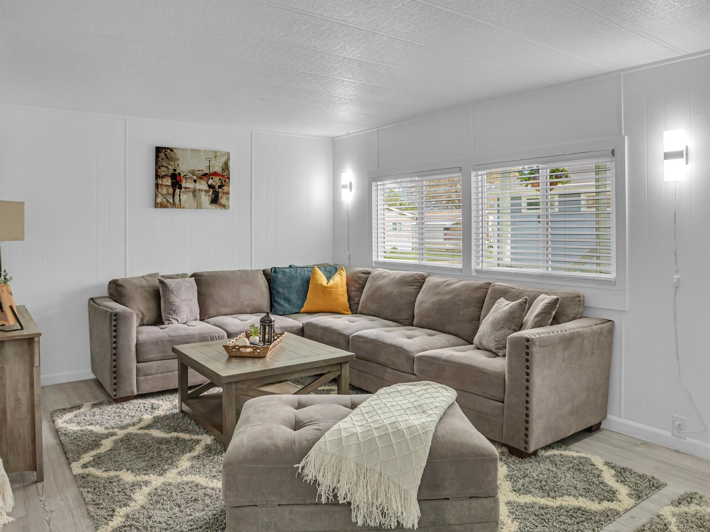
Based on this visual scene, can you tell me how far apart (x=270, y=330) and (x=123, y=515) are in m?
1.40

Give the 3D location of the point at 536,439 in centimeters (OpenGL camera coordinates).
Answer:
(102, -97, -306)

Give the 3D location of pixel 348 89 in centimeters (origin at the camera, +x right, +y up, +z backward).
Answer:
(-5, 129, -397)

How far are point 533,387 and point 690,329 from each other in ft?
3.46

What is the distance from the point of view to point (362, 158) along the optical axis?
572 centimetres

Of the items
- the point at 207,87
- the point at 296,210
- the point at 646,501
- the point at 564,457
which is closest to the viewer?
the point at 646,501

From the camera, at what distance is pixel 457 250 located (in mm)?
4720

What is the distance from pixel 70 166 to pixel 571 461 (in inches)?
173

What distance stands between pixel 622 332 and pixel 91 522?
126 inches

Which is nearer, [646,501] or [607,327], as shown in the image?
[646,501]

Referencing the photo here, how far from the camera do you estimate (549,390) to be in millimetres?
3091

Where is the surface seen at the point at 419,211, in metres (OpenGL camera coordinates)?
(0.60, 0.52, -5.10)

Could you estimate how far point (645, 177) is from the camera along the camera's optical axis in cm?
339

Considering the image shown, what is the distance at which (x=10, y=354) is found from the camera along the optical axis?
2642 millimetres

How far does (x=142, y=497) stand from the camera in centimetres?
257

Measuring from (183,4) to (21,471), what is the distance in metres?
2.41

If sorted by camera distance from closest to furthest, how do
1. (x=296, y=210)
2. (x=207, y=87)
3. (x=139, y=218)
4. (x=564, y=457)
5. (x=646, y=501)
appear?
(x=646, y=501), (x=564, y=457), (x=207, y=87), (x=139, y=218), (x=296, y=210)

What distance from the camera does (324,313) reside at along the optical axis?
16.8 feet

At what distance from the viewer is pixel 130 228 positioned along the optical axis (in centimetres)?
490

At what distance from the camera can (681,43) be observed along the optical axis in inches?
116

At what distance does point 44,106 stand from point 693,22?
4.51 m

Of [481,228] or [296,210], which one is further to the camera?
[296,210]

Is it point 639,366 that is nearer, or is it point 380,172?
point 639,366
